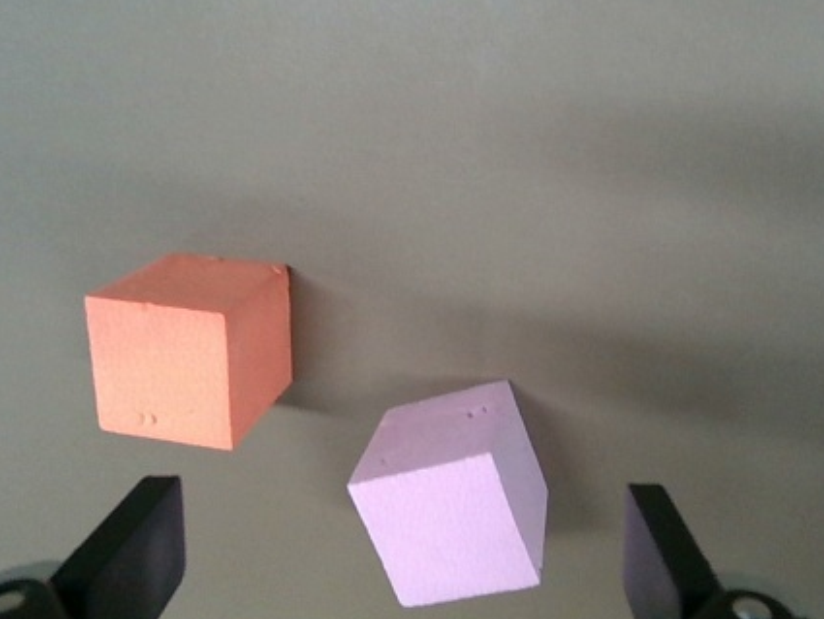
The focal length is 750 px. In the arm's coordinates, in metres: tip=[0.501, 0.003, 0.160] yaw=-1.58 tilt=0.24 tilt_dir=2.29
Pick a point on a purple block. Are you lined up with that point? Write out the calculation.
Purple block: pixel (448, 482)
Going straight down, the gripper lands at: (497, 286)
Offset right in the picture ~ -0.012 m
Offset up in the picture ~ -0.058 m
Picture right, in the arm's axes = (cos(yaw), sin(yaw)) = (cos(-1.58), sin(-1.58)) = (-0.009, -1.000)
Picture up, in the arm's axes = (-sin(yaw), cos(yaw)) = (1.000, -0.009)
Move = offset right * picture right + offset up * picture up = -0.012 * (-0.009, -1.000) + (-0.058) * (1.000, -0.009) = (-0.058, 0.013) m
New position = tip + move = (0.501, 0.003) + (-0.058, 0.013) = (0.443, 0.016) m
Length of the move = sqrt((-0.058)**2 + 0.013**2) = 0.059 m
Lined up (within 0.02 m)? 0.059 >= 0.02, so no
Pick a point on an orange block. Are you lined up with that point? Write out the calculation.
Orange block: pixel (189, 336)
Going straight down, the gripper lands at: (497, 286)
Offset right in the picture ~ -0.112 m
Offset up in the picture ~ -0.004 m
Picture right, in the arm's axes = (cos(yaw), sin(yaw)) = (cos(-1.58), sin(-1.58)) = (-0.009, -1.000)
Picture up, in the arm's axes = (-sin(yaw), cos(yaw)) = (1.000, -0.009)
Move = offset right * picture right + offset up * picture up = -0.112 * (-0.009, -1.000) + (-0.004) * (1.000, -0.009) = (-0.003, 0.112) m
New position = tip + move = (0.501, 0.003) + (-0.003, 0.112) = (0.498, 0.115) m
Length of the move = sqrt((-0.003)**2 + 0.112**2) = 0.112 m
Lined up (within 0.02 m)? 0.112 >= 0.02, so no
